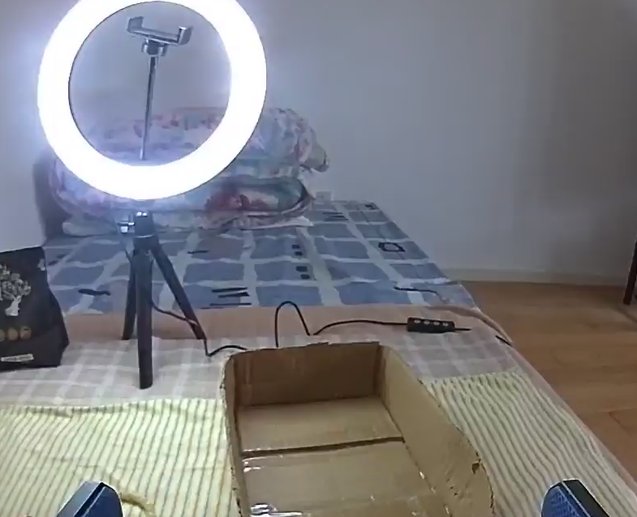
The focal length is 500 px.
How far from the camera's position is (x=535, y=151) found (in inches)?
72.91

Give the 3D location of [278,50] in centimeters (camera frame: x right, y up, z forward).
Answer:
(-14.2, 74.4, 166.8)

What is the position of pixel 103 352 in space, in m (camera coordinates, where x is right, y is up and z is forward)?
(-0.287, -0.116, 0.614)

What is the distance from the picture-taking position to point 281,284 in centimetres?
92.3

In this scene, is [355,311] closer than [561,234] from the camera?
Yes

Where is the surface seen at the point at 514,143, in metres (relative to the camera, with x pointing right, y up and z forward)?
(0.763, 0.474, 1.838)

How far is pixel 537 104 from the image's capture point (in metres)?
1.791

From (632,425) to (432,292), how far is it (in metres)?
0.658

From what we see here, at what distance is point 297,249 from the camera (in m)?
1.160

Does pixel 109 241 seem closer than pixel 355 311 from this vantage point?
No

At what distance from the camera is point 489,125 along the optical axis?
180.9 centimetres

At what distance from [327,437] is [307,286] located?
0.495 metres

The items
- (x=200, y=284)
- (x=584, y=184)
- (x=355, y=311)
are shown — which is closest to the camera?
(x=355, y=311)

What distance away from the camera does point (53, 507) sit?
33.6cm

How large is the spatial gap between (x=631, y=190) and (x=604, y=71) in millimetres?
547

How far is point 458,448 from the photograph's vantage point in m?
0.363

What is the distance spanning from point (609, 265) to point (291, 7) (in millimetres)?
1723

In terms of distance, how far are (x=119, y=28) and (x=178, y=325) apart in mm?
414

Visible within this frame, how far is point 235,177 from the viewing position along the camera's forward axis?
1.306 m

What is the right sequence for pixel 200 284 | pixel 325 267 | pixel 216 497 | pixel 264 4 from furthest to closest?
pixel 264 4, pixel 325 267, pixel 200 284, pixel 216 497

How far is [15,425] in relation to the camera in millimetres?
438

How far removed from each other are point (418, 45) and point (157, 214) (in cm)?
110.5

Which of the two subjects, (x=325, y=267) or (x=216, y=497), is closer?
(x=216, y=497)
